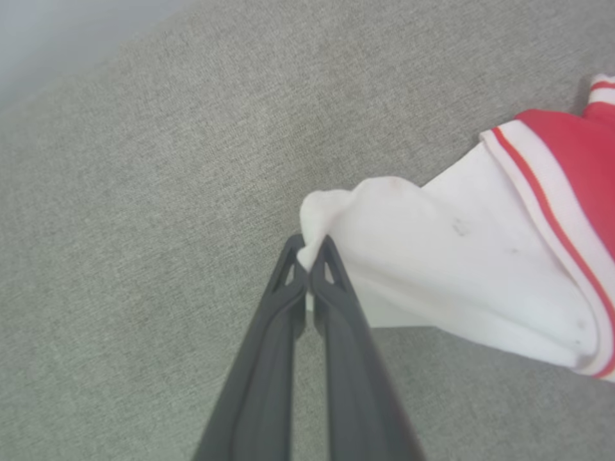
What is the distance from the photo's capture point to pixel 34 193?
182mm

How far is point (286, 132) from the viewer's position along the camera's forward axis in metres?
0.163

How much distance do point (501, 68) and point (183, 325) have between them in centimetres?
20.5

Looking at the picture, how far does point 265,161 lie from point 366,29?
0.303 ft

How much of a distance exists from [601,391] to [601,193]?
3.45 inches

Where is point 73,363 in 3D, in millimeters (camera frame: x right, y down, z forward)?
(-119, 68, 162)

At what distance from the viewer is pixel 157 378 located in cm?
15.4

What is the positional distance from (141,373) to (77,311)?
48 millimetres

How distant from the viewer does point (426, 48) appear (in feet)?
0.520

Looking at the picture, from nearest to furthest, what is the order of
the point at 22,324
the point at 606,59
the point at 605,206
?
the point at 605,206 < the point at 606,59 < the point at 22,324

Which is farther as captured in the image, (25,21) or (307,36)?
(25,21)

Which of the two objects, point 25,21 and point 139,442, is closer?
point 139,442

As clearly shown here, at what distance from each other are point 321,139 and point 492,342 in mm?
120

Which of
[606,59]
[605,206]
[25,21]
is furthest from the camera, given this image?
[25,21]

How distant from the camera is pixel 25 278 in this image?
0.174 m

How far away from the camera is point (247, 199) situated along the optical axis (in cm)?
16.0

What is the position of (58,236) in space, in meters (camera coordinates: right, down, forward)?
(-0.137, 0.003, 0.174)

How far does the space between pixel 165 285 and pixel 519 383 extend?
172 mm

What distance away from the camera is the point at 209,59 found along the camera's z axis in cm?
18.0

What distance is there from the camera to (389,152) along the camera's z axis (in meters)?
0.153

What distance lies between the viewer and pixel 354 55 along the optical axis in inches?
6.47

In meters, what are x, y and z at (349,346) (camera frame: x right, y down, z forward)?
(0.009, 0.025, 0.067)

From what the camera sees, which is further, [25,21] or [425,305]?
[25,21]
